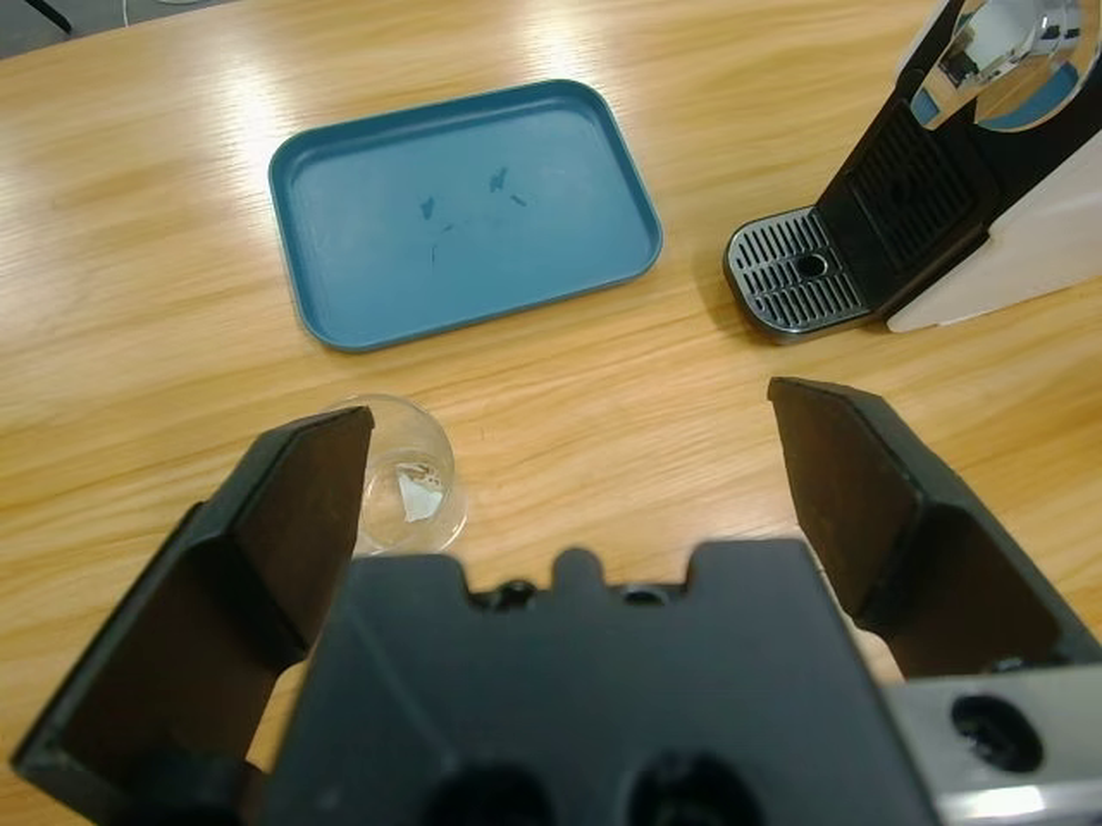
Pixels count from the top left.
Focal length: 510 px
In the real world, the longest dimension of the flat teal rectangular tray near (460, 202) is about 10 inches.
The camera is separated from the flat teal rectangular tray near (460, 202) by 14 inches.
